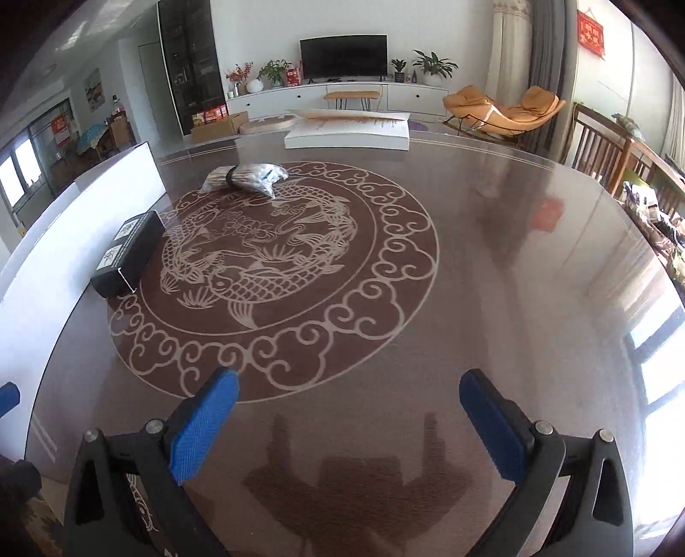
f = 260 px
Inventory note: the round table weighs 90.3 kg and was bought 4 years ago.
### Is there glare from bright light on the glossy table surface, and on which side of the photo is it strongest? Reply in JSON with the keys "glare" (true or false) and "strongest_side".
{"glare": true, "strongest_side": "right"}

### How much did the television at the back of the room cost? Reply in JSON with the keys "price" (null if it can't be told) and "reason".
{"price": null, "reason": "The photo does not show what the television cost."}

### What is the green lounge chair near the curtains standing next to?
The lounge chair near the curtains is tan-orange rather than green, and it stands next to the white cabinet and the curtains.

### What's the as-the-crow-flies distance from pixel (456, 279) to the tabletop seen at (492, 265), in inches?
1.8

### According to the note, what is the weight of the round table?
The note says the round table weighs 90.3 kg.

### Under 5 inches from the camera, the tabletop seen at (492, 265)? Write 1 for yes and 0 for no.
0

